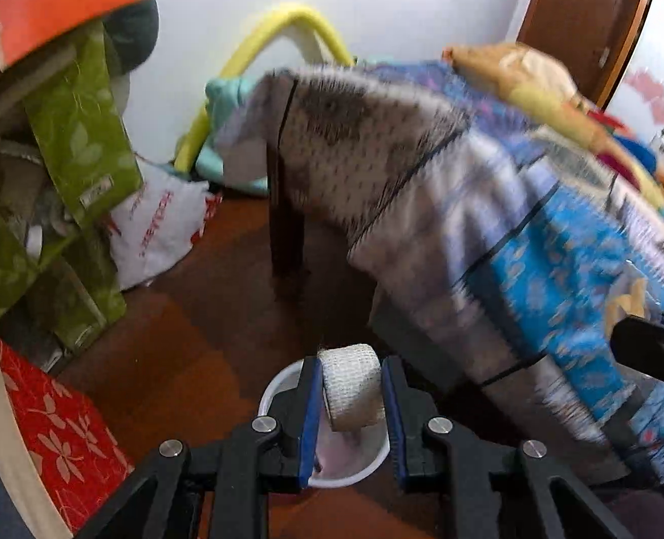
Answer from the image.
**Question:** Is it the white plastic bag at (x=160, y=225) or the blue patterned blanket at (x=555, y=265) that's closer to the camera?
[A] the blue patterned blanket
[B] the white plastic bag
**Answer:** [A] the blue patterned blanket

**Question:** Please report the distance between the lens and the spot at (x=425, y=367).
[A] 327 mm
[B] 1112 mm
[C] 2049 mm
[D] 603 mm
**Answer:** [D] 603 mm

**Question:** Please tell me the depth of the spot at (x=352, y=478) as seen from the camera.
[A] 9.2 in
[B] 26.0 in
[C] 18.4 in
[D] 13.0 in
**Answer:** [D] 13.0 in

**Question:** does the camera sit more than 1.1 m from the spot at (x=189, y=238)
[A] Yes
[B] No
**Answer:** [B] No

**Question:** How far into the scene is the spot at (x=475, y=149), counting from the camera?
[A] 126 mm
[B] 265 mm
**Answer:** [B] 265 mm

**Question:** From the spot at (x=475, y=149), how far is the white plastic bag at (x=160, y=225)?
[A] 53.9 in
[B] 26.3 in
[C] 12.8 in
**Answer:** [B] 26.3 in

